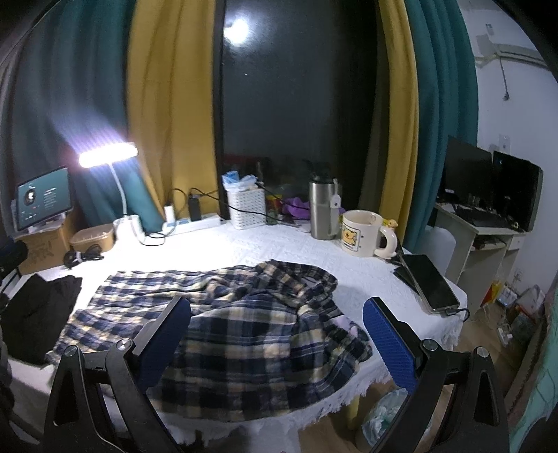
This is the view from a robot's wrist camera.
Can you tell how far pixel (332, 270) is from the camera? ~42.9 centimetres
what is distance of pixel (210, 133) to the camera ~55.4 centimetres
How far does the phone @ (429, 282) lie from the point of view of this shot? ~33.1 centimetres
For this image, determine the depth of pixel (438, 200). ~94.5 centimetres
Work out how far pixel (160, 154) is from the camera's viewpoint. ~55.3 centimetres
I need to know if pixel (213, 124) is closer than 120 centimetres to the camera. Yes
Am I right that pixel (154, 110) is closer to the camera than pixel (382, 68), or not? Yes
